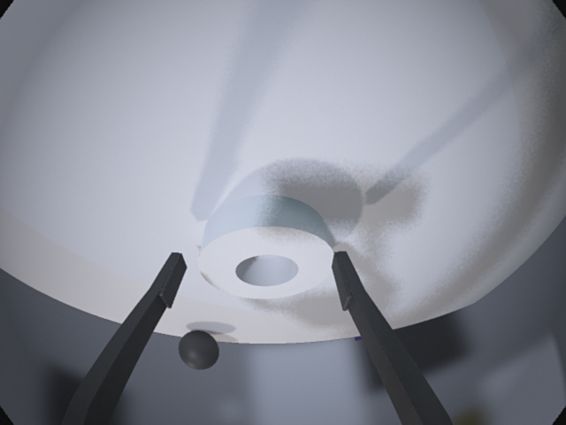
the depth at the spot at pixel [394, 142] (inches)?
Maybe 3.1 in.
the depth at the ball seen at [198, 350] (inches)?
Maybe 8.2 in.
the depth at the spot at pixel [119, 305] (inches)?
Maybe 7.5 in.
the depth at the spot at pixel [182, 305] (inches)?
Maybe 7.1 in.
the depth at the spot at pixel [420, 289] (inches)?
Maybe 8.6 in.
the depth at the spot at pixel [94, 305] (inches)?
Maybe 7.9 in.
